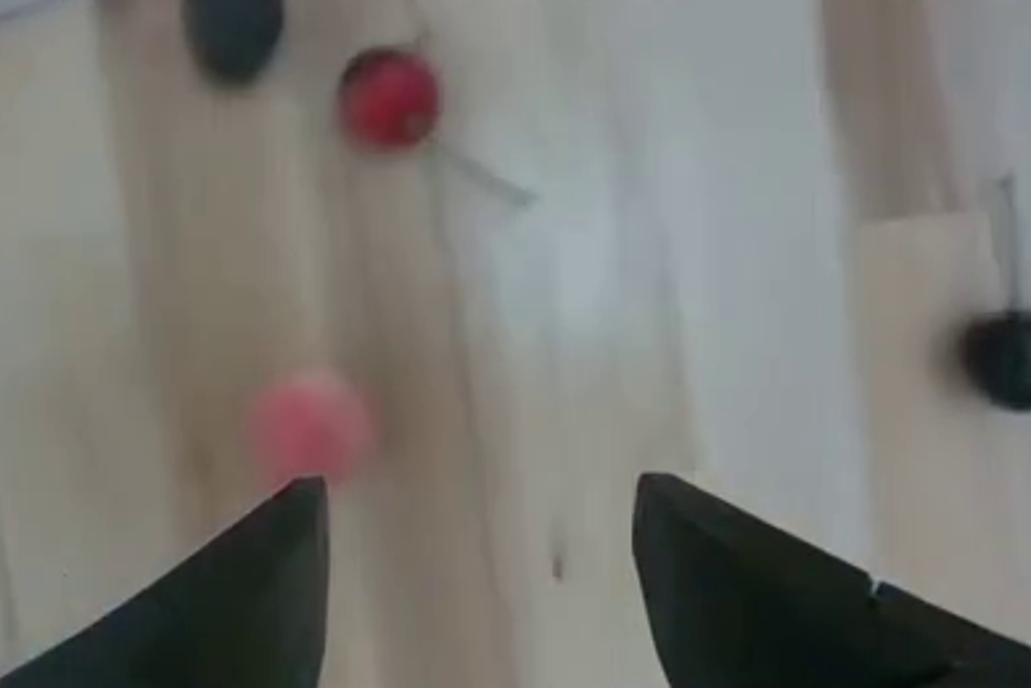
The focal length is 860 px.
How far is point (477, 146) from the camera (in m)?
0.21
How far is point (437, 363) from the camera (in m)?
0.21
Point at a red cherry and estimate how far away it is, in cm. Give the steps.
Pixel: (389, 86)
Edges: (339, 99), (440, 99)
Apparent size = 440 - 339 = 101 px
Physical size ≈ 2.4 cm
Depth = focal length × physical size / apparent size = 860 × 2.4 / 101 = 20.4 cm
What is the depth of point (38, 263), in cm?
21.1
